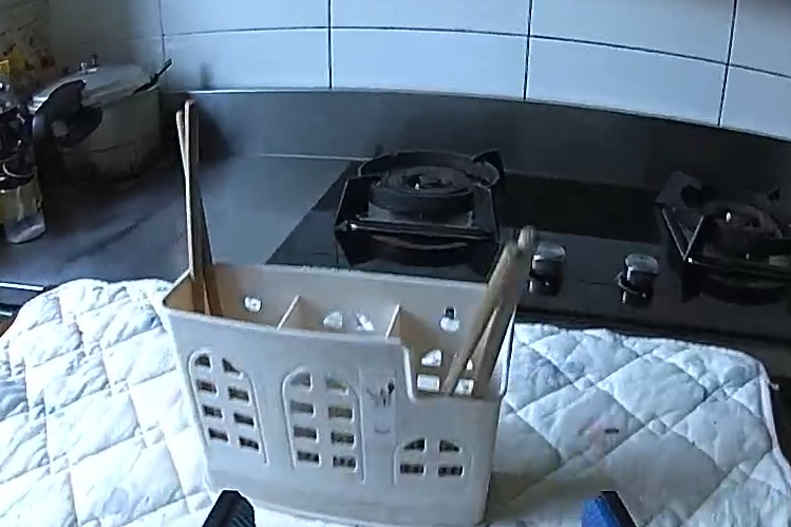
Teleop here, how wide is the white utensil holder seen at (323, 414) so I can set the jaws? [inches] Digits only. 7.2
Which of the white utensil holder seen at (323, 414) and the black appliance seen at (693, 257) is the camera farther from? black appliance
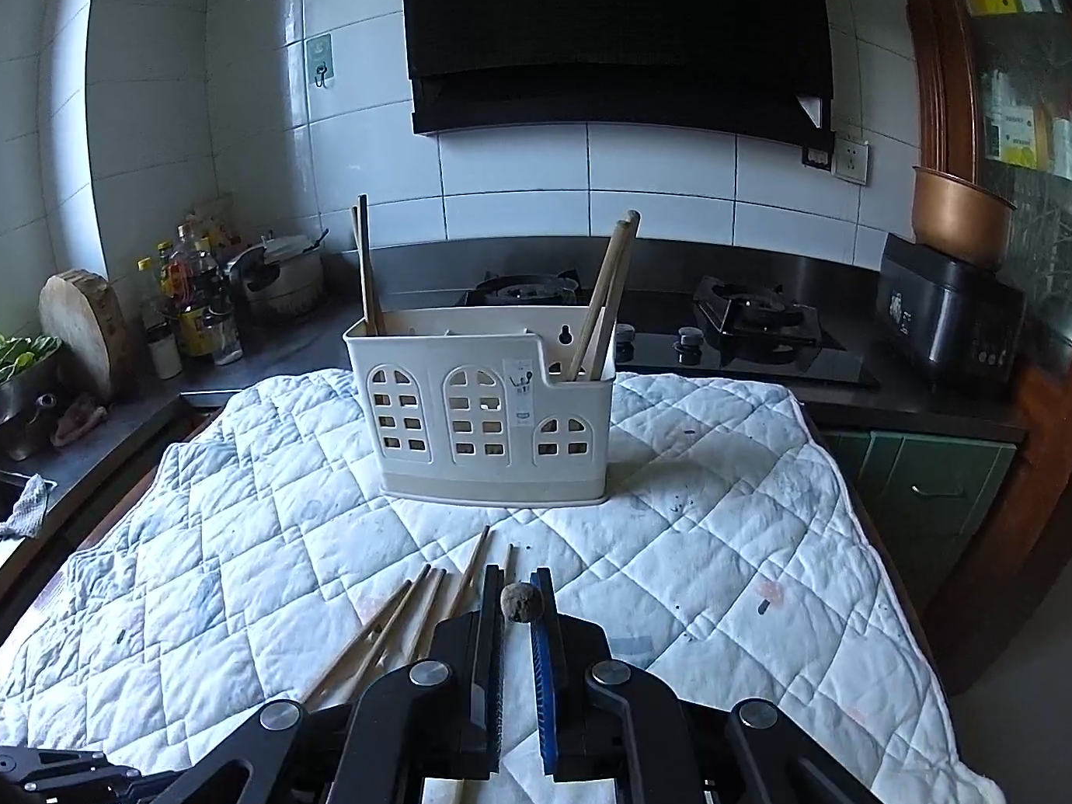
Which of the black two-burner gas hob seen at (734, 331) and the white utensil holder seen at (471, 415) is the camera farther from? black two-burner gas hob
